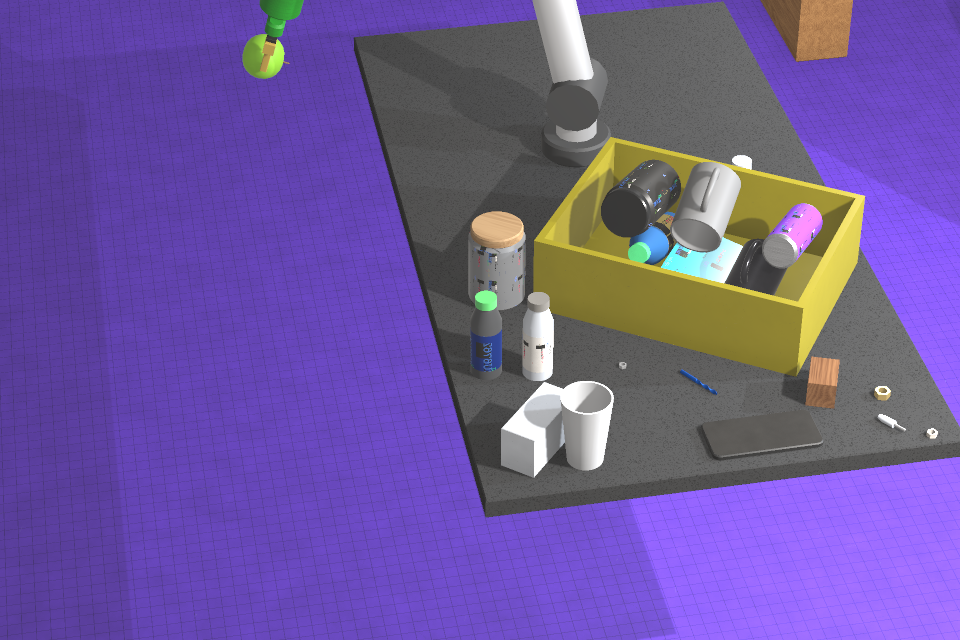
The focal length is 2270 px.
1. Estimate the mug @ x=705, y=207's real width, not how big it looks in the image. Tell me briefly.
I'd put it at 0.08m.
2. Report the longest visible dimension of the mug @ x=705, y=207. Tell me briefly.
0.14m or so.
